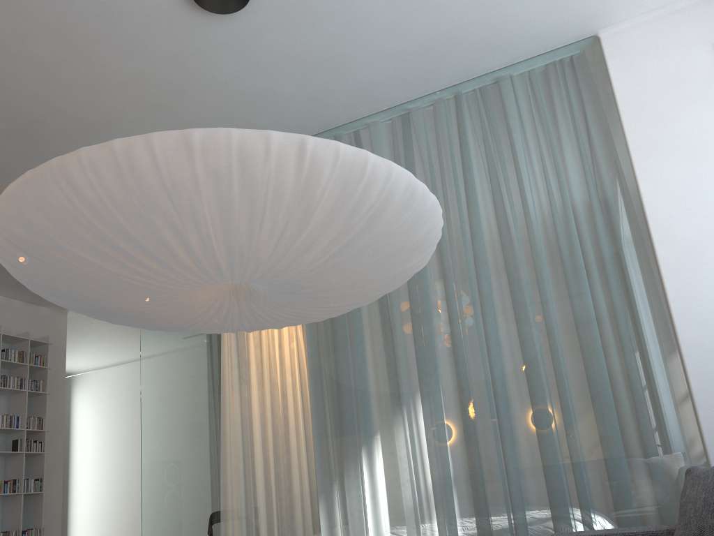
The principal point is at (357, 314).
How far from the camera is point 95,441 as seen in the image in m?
8.09

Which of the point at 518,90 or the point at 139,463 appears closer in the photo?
the point at 518,90

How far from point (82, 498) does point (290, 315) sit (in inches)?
273

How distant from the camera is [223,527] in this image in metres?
3.25

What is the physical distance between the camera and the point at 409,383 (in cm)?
300

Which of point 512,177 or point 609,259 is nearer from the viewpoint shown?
point 609,259

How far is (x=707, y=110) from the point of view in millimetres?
2709

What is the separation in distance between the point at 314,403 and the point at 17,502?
3.31 m

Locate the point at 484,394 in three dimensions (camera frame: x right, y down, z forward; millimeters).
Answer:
(589, 369, 2840)

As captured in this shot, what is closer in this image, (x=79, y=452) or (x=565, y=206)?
(x=565, y=206)

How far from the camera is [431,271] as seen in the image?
3.08 metres

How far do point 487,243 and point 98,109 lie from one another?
208cm

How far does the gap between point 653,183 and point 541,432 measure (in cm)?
121

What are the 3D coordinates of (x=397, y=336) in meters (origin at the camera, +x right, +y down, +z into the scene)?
(0.20, 0.11, 3.08)

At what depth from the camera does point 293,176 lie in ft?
5.06

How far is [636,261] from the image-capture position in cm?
270

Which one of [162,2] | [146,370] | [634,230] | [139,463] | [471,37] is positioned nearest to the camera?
[162,2]

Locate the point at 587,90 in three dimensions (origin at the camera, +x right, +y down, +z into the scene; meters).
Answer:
(1.10, -1.07, 2.95)

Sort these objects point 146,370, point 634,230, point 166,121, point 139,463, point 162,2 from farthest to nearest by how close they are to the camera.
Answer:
point 139,463
point 146,370
point 166,121
point 634,230
point 162,2

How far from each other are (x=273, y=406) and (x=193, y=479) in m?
0.63

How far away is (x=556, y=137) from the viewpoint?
117 inches

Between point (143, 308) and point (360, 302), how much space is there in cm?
78

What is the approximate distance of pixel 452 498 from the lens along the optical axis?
2.80 m
